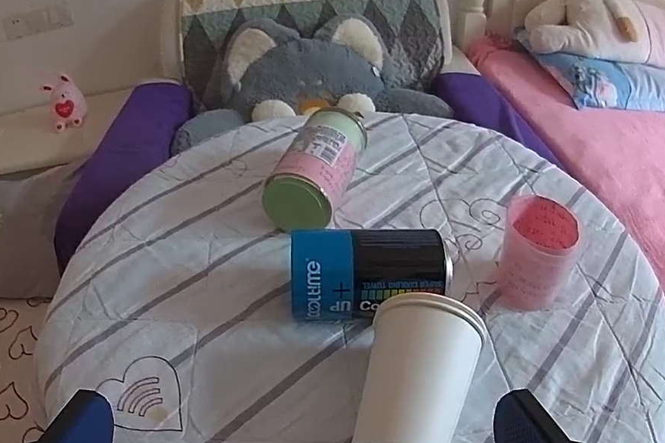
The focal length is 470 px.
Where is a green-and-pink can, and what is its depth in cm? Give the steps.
Position in the image: (304, 190)
Endpoints: (283, 155), (347, 185)
Apparent size = sqrt((347 - 283)^2 + (185 - 155)^2) = 71 px
Real size ≈ 6.3 cm
Depth = focal length * real size / apparent size = 470 * 6.3 / 71 = 41.7 cm
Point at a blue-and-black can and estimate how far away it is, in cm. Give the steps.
Position in the image: (341, 272)
Endpoints: (291, 275), (451, 275)
Apparent size = 451 - 291 = 160 px
Real size ≈ 11.0 cm
Depth = focal length * real size / apparent size = 470 * 11.0 / 160 = 32.3 cm
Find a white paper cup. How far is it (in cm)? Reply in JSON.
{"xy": [425, 337], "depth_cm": 26.0}
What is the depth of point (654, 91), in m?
0.943
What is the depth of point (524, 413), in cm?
9.7
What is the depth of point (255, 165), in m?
0.506
